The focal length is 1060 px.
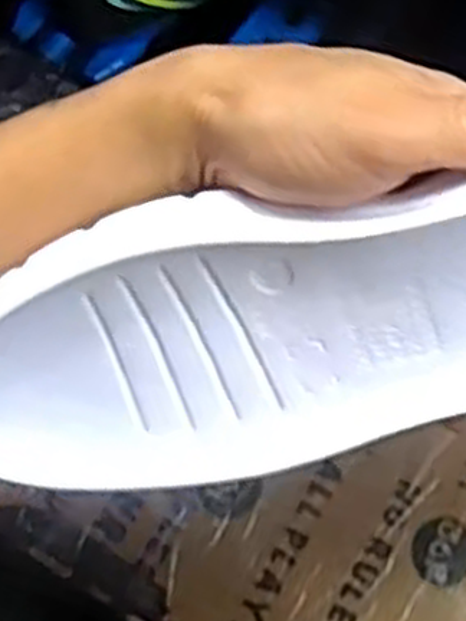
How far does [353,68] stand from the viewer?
0.315 m

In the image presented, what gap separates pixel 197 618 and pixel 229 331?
0.240 m

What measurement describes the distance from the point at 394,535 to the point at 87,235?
0.936 ft

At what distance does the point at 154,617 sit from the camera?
56.6 centimetres

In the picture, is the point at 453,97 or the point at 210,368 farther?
the point at 210,368

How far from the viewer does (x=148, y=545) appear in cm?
57.7

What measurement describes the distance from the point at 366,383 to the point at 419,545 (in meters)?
0.223

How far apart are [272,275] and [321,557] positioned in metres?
0.252

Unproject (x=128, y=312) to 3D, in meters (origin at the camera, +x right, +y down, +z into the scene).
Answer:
(-0.035, 0.000, 0.367)

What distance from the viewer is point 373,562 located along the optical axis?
56.4cm

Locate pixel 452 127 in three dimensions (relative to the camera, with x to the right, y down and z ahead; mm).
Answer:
(64, -53, 302)

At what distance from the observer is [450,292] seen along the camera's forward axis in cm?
34.6

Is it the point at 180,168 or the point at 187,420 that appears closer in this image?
the point at 180,168

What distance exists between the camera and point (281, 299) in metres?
0.360

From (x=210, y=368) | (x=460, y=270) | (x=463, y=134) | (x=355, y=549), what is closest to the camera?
(x=463, y=134)

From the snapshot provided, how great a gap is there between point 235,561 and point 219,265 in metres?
0.255

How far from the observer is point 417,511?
57.0cm

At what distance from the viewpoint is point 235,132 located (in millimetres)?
323

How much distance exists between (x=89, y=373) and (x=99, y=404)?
0.042 ft

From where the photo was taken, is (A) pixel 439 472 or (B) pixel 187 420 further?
(A) pixel 439 472

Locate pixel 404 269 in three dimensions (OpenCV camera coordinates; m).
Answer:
(0.056, -0.013, 0.344)

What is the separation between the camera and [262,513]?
1.877 feet

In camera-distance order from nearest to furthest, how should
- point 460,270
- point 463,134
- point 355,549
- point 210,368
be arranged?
1. point 463,134
2. point 460,270
3. point 210,368
4. point 355,549
